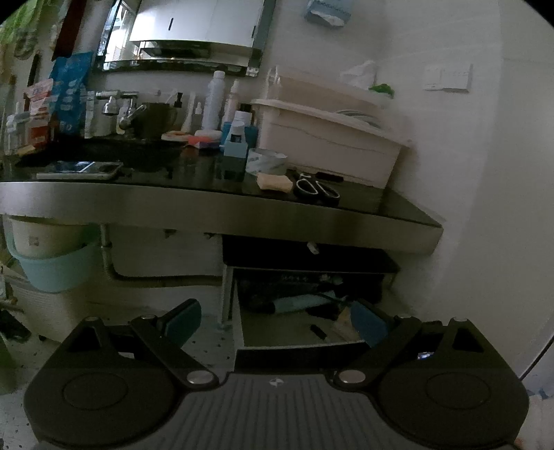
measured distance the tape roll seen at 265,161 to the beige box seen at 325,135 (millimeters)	192
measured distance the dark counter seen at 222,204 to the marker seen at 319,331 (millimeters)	381
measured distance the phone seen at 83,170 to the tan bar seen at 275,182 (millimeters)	333
